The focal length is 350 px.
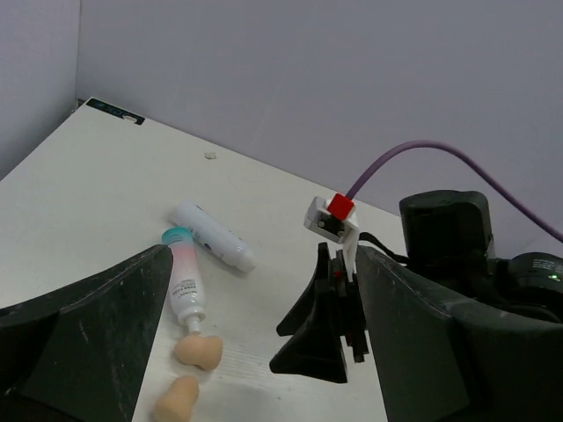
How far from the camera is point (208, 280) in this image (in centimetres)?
51.4

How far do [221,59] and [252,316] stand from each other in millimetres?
480

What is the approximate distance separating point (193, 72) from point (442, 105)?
0.513 meters

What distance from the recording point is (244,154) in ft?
2.610

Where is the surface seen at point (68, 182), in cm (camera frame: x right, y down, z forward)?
(-32.2, -5.0, 53.3)

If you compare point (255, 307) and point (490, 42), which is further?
point (490, 42)

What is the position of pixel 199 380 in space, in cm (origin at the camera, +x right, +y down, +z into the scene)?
(-9.0, 19.7, 40.8)

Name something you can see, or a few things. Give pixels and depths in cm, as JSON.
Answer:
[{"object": "sponges", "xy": [198, 352], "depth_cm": 40.2}]

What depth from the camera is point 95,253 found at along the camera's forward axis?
1.537 ft

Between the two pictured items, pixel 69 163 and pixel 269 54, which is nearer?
pixel 69 163

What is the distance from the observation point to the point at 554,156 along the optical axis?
0.780 meters

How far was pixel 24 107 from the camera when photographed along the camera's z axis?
0.543m

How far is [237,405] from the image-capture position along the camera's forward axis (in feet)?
1.331

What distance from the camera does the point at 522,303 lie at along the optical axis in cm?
26.5

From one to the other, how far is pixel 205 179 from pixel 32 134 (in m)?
0.304

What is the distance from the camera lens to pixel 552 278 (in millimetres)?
268

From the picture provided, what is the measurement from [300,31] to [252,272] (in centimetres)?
44.2
